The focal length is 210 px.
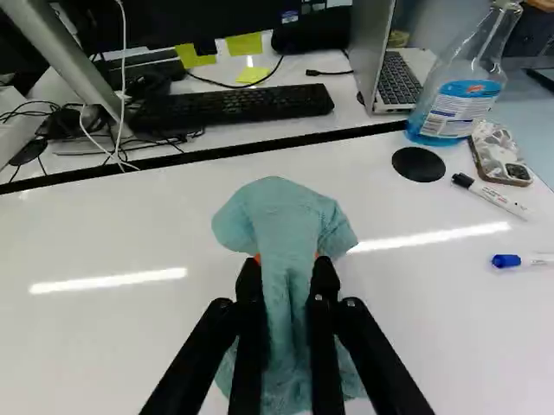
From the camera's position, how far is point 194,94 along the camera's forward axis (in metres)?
0.487

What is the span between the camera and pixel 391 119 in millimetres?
433

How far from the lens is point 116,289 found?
274 millimetres

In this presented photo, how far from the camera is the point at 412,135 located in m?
0.395

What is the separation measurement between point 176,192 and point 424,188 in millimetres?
423

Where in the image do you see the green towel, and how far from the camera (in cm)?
(281,212), 14.9 cm

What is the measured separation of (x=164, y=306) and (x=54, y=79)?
606 millimetres

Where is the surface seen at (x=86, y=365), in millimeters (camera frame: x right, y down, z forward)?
(-225, 171, 227)

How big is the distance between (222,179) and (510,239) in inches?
17.75

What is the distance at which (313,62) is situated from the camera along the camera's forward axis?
59.1cm

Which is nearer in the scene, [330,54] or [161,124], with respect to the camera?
[161,124]

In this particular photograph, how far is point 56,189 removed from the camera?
38.3cm

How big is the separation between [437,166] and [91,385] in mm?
572

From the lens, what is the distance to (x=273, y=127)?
444mm

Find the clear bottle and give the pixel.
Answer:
[458,98]

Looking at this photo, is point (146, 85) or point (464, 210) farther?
point (146, 85)

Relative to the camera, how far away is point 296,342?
118mm

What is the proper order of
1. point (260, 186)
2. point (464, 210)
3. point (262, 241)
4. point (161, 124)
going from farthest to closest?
point (161, 124) → point (464, 210) → point (260, 186) → point (262, 241)

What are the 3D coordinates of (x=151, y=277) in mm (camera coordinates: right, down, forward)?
(-181, 85, 281)
